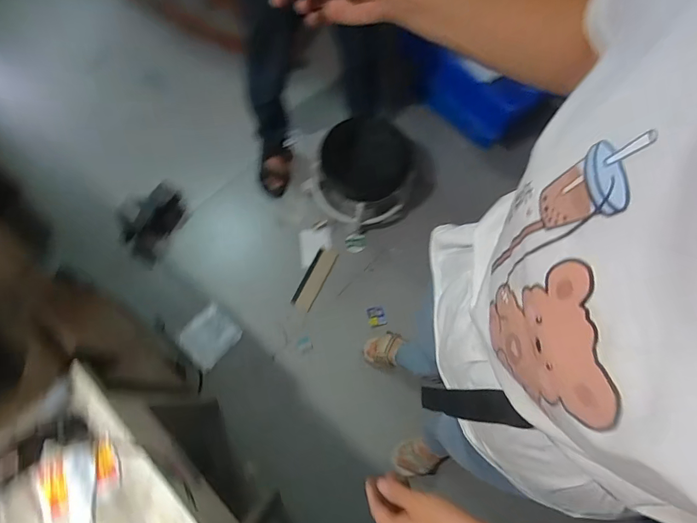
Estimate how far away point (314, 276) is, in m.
1.345
